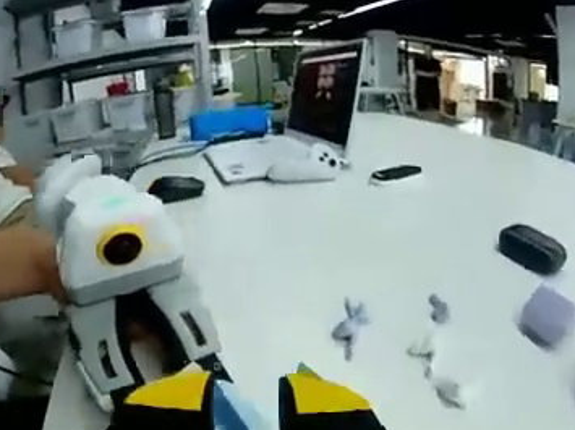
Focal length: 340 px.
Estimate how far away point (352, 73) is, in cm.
61.5
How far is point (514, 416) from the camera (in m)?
0.138
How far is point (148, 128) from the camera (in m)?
2.046
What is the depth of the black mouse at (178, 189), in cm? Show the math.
Actual span: about 9.2 cm
Edges: (148, 189), (203, 189)
Span in the image = 203 - 148 = 55 px
Depth = focal length * actual span / span in the image = 340 * 9.2 / 55 = 56.9 cm
